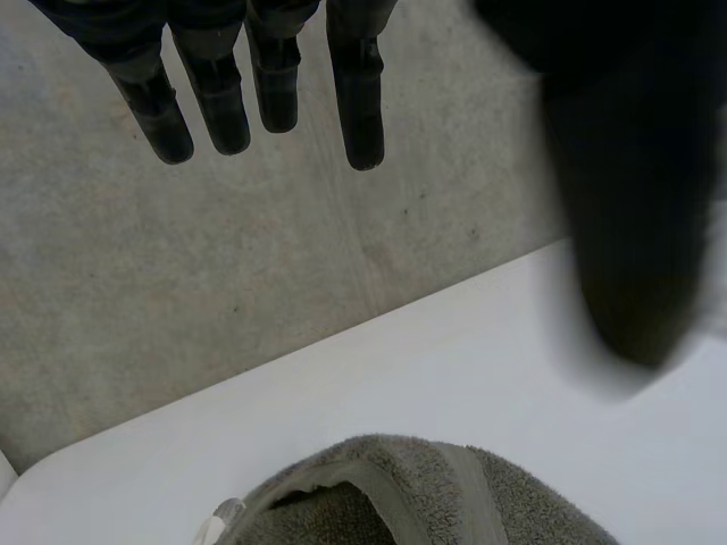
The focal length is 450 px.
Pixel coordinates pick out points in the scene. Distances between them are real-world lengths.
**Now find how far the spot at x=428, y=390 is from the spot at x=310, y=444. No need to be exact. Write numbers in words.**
Fifteen centimetres.

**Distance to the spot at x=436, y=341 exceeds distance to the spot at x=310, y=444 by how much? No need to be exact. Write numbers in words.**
Fourteen centimetres.

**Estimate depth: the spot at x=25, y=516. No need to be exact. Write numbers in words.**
Fifty-one centimetres.

